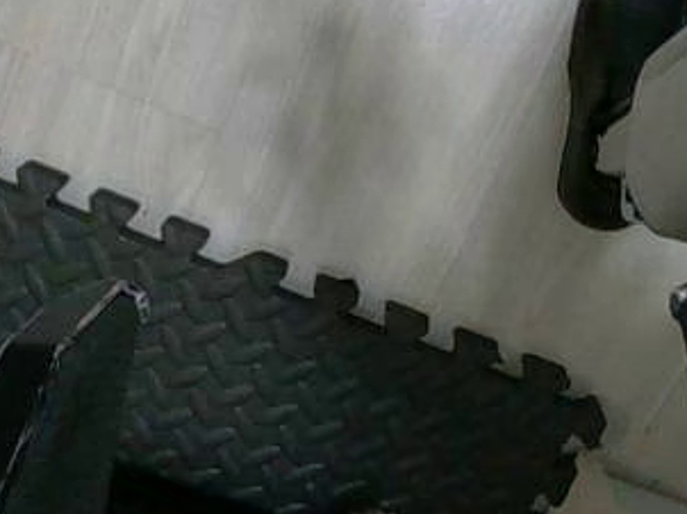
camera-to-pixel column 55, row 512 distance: 0.085 m.
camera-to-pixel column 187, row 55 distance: 0.597 m.
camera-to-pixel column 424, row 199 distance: 0.621 m.
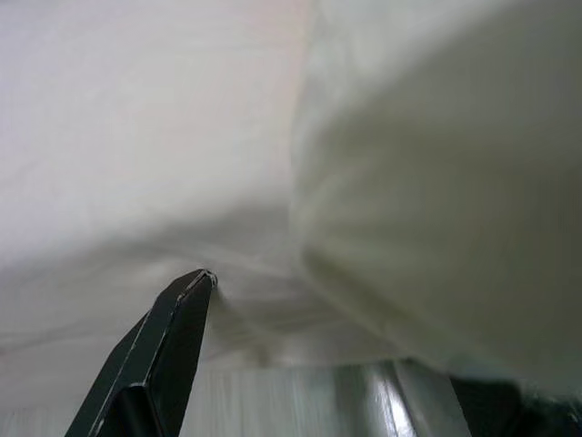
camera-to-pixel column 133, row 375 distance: 0.070 m.
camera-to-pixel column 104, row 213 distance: 0.108 m.
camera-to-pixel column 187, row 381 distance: 0.088 m.
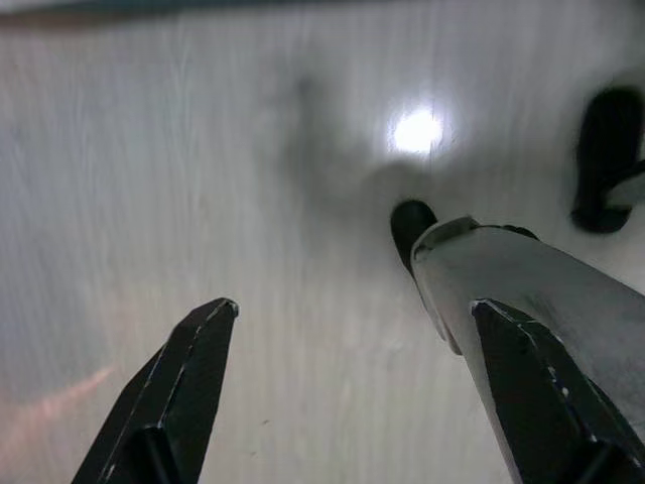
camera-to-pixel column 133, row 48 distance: 0.564 m.
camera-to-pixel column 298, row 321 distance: 0.682 m.
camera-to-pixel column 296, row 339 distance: 0.693 m.
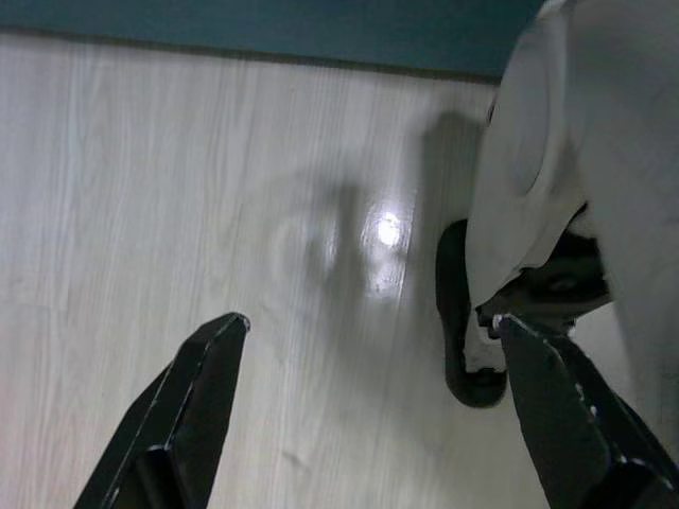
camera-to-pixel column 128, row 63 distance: 0.475 m.
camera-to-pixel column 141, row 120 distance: 0.481 m.
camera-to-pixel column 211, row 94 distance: 0.476 m.
